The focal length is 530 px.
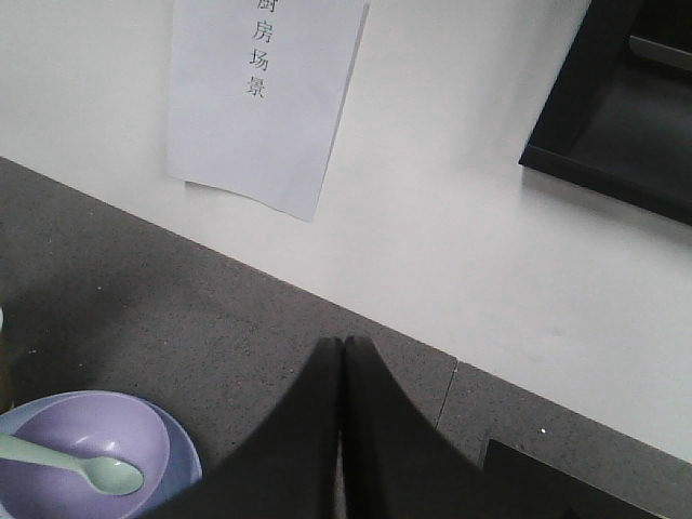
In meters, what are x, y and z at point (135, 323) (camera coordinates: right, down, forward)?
(-0.255, 0.096, 0.643)

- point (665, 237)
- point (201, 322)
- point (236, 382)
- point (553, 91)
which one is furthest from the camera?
point (201, 322)

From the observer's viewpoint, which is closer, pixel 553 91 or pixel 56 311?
pixel 553 91

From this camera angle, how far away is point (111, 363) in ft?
1.94

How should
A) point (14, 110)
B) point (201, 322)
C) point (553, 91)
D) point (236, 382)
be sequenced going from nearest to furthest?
point (553, 91)
point (236, 382)
point (201, 322)
point (14, 110)

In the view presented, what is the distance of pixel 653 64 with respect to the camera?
429mm

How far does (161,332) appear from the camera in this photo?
0.64 m

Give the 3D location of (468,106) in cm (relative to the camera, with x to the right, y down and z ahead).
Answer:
(12.0, -13.9, 54.7)

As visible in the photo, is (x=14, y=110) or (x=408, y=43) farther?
(x=14, y=110)

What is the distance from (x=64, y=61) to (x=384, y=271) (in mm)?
510

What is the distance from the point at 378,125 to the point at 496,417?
1.190 feet

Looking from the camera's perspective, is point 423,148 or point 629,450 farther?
point 629,450

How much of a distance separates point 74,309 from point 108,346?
7.6 centimetres

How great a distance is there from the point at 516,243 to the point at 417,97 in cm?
19.3

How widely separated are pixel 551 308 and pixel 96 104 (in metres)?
0.64

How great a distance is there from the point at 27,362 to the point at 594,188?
1.938ft

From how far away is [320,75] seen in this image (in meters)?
0.59

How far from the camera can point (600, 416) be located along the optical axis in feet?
2.15

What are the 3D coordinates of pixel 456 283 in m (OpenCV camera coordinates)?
(0.130, 0.050, 0.654)

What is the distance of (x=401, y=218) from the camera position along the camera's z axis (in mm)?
641

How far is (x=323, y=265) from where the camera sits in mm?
720

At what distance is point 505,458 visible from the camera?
58.4 centimetres

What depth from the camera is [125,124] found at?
73.3 centimetres
